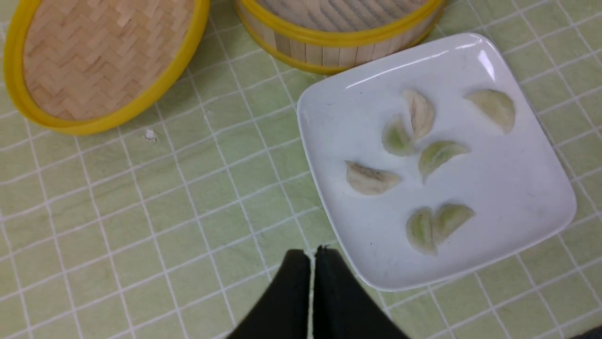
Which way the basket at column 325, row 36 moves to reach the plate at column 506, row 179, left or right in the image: right.
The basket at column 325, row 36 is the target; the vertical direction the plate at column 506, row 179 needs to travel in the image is up.
